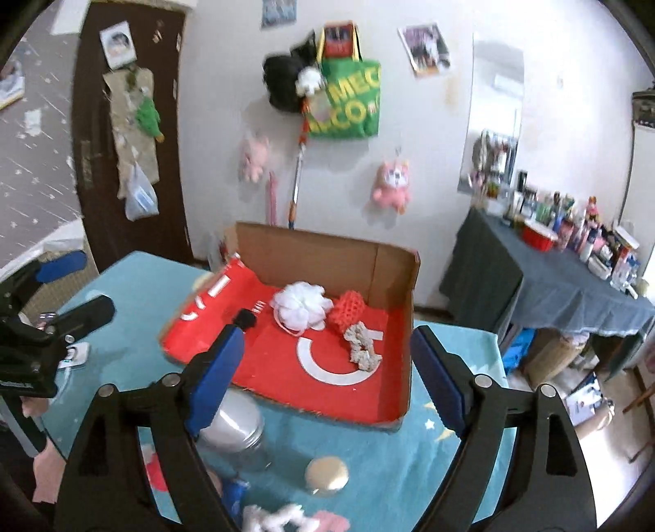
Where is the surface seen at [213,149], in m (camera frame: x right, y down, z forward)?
(-0.695, -0.695, 1.361)

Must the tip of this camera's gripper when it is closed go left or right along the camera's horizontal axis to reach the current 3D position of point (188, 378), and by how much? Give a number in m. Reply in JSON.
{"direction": "left", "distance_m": 0.047}

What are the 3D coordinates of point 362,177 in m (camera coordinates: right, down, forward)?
(0.186, -0.424, 1.227)

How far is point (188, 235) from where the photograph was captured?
1744 mm

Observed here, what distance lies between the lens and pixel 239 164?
1.366 metres

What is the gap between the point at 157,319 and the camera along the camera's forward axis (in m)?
0.411

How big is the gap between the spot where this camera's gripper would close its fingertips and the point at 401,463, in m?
0.256

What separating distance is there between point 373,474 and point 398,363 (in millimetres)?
177

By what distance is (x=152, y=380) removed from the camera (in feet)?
0.975

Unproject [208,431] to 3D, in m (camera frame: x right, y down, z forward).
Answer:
(-0.095, 0.140, 0.157)

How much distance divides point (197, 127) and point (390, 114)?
3.862 ft

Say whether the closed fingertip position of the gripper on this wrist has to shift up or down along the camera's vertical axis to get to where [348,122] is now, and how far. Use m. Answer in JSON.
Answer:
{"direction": "up", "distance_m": 0.614}

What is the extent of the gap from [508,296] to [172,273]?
947 mm

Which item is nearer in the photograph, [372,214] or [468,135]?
[468,135]

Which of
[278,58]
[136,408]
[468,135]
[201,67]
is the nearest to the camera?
[136,408]

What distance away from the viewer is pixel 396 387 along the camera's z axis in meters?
0.315

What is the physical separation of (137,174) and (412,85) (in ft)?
4.873

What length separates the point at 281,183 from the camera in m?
1.359

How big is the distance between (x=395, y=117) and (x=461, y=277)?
0.833 m

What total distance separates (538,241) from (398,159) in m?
0.754

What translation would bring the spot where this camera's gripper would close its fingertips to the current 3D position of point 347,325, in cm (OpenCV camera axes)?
(3.5, 6.9, 27.3)

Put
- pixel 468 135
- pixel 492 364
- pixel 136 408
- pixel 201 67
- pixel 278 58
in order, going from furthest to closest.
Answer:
pixel 201 67
pixel 468 135
pixel 278 58
pixel 492 364
pixel 136 408

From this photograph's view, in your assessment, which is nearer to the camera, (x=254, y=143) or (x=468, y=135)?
(x=468, y=135)

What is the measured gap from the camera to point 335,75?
0.838 metres

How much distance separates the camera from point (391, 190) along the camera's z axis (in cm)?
113.2

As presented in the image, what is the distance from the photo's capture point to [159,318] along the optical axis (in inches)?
16.33
